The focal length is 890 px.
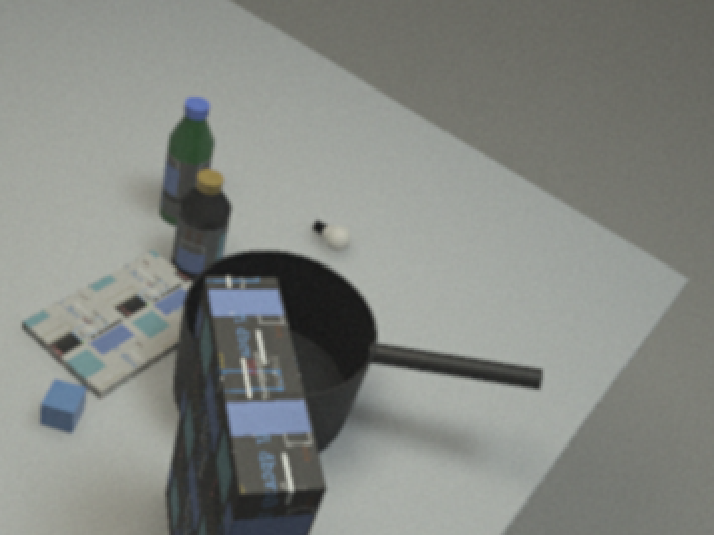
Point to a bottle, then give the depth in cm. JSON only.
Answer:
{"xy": [186, 155], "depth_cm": 105.4}

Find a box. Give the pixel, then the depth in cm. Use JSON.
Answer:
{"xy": [238, 483], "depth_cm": 54.6}

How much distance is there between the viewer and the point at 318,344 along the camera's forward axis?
40.70 inches

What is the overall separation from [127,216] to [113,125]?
197 mm

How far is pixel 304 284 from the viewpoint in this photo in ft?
3.26

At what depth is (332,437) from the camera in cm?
93.2

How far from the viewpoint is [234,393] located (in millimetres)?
594

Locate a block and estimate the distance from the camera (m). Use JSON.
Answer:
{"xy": [63, 407], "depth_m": 0.857}

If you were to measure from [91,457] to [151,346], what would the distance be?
143mm

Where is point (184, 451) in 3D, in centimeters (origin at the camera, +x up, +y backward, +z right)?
(-15.4, -75.0, -14.5)

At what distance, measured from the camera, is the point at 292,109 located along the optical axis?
4.573 feet

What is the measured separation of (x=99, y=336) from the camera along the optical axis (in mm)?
955

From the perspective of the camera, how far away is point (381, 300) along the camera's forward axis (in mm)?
1123

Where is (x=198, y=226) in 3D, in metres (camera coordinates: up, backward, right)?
(0.047, -1.009, -0.182)

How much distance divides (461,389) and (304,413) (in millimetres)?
479

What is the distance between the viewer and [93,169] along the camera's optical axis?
1.17 meters
